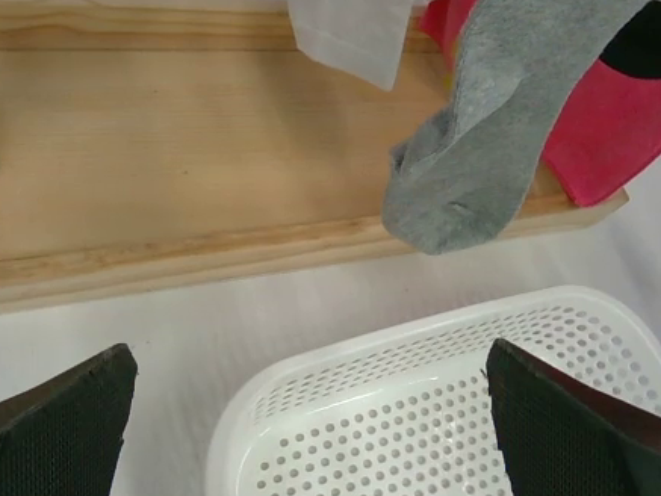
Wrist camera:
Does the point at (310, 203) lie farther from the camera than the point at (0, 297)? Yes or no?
yes

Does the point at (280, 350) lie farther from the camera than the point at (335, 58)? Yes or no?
yes

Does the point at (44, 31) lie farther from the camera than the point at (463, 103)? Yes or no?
yes

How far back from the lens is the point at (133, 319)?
Seen from the camera, the point at (133, 319) lies at a depth of 16.2 in.

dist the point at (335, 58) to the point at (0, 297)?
From the point at (335, 58) to the point at (0, 297) it is 10.0 in.

